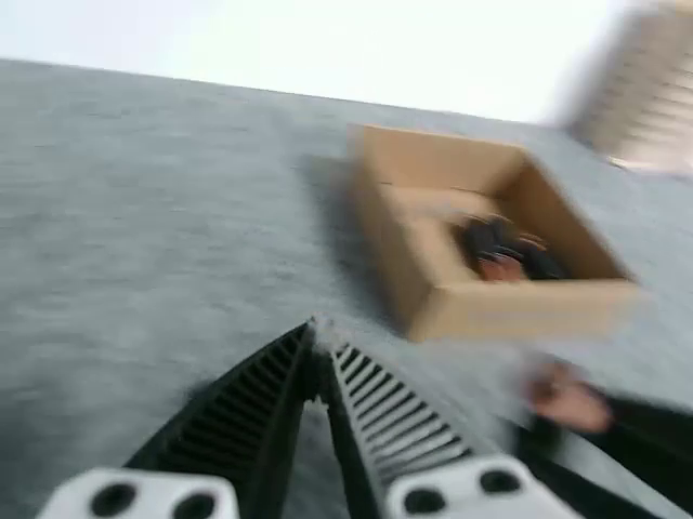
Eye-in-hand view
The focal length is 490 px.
- further back: the spot at pixel [651, 285] or the spot at pixel [520, 141]: The spot at pixel [520, 141].
- estimated depth of the spot at pixel [109, 142]: 13.3 inches.
- the spot at pixel [274, 372] depth from viewpoint: 4.4 inches.
- farther one between the spot at pixel [219, 72] and the spot at pixel [23, 241]: The spot at pixel [219, 72].
- dist the spot at pixel [219, 72] to the spot at pixel [274, 372]: 15.0 inches.
- the spot at pixel [491, 350] depth value: 12.0 inches.
